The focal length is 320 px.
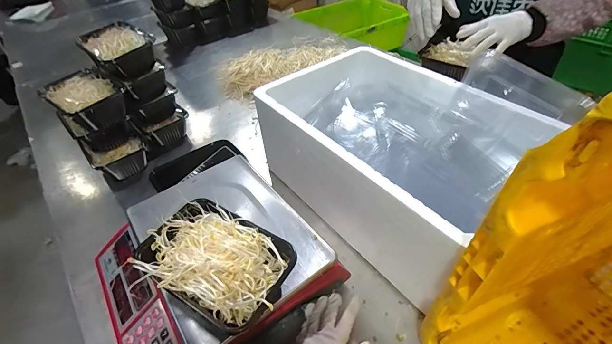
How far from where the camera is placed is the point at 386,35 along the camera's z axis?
1.629 metres

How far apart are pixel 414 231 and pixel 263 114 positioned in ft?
1.205

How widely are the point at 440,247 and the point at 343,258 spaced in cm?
22.1

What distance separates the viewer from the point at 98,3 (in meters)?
1.959

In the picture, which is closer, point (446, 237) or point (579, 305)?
point (446, 237)

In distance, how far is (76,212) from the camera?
0.722m

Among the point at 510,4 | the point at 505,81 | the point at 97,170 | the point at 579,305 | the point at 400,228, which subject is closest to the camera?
the point at 400,228

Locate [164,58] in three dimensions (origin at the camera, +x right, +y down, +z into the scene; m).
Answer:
(-0.565, -0.453, 1.283)

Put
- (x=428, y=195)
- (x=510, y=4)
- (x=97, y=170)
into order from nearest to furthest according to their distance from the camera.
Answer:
(x=428, y=195) < (x=97, y=170) < (x=510, y=4)

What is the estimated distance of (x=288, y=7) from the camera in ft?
7.827

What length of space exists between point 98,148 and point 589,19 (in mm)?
1131

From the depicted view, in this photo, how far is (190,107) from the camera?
100.1 centimetres

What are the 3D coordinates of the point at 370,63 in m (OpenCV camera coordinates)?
(0.141, -0.235, 0.698)

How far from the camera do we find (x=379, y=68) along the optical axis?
691mm

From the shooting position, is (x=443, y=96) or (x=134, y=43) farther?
(x=134, y=43)

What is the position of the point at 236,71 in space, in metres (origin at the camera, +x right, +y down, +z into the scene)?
(-0.225, -0.325, 1.036)

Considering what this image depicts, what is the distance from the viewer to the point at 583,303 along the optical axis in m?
0.490

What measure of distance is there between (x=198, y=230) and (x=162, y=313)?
0.148 metres

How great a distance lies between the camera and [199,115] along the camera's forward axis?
971 mm

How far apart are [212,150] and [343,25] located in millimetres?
1469

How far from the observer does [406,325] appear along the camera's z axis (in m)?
0.489

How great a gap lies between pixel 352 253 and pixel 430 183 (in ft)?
0.715

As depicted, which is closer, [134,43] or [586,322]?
[586,322]
